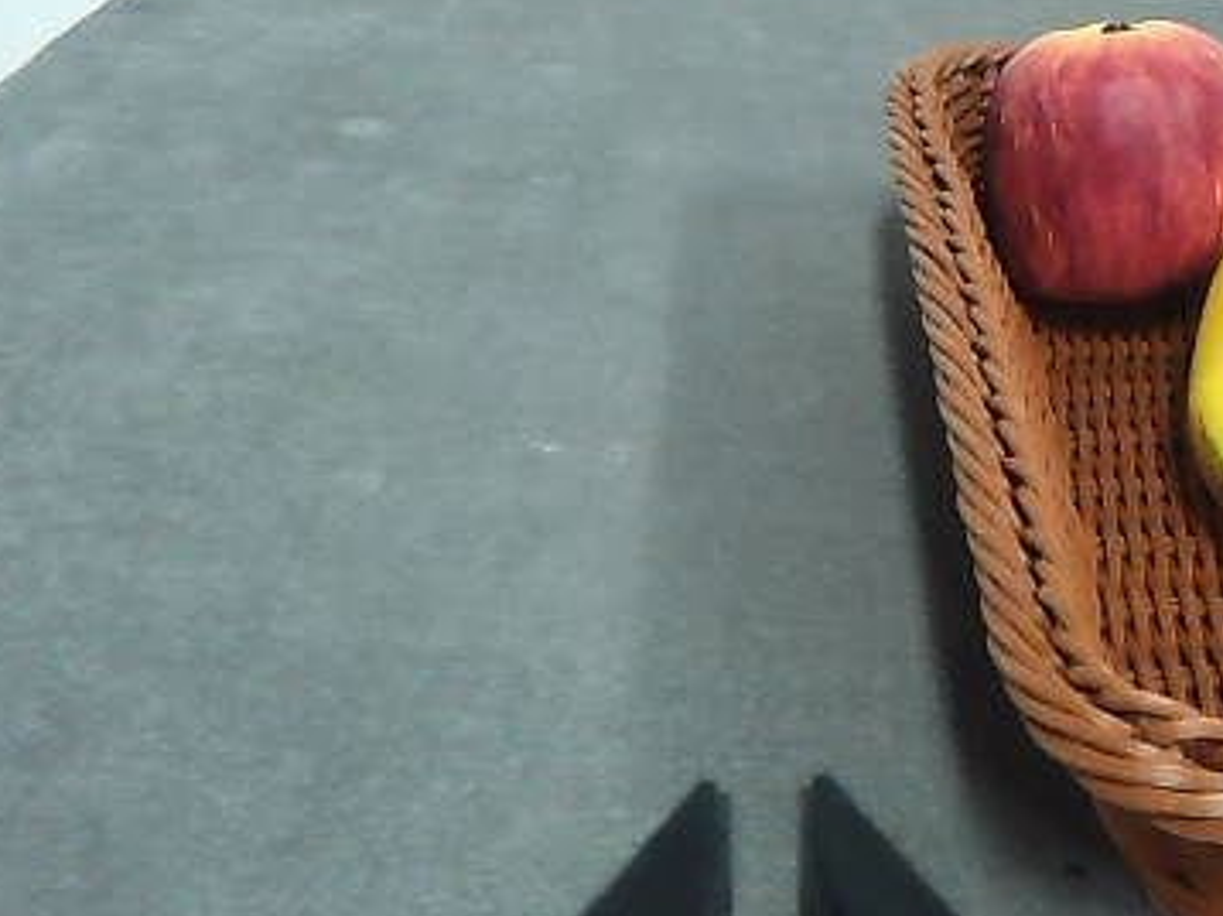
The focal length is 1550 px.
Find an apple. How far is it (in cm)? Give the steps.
Location: (1118, 124)
Endpoints: (1120, 25), (1120, 299)
Apparent span = 299 - 25 = 274 px
Actual span ≈ 6.7 cm
Depth = focal length * actual span / apparent span = 1550 * 6.7 / 274 = 37.9 cm
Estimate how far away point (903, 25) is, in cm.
65.7
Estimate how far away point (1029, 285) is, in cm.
40.1
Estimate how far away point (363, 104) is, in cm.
54.8
